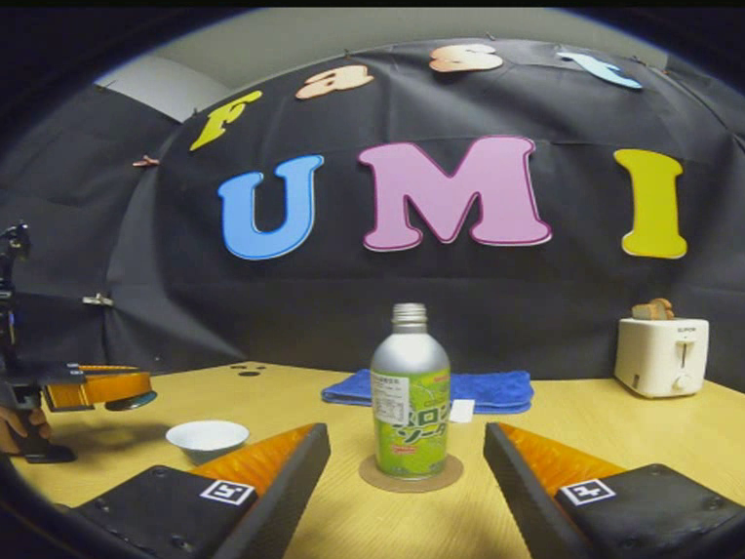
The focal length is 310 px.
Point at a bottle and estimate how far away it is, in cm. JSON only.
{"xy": [408, 361], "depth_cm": 21.8}
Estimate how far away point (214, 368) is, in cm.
71.1
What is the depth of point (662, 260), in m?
0.426
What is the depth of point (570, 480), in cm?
8.2
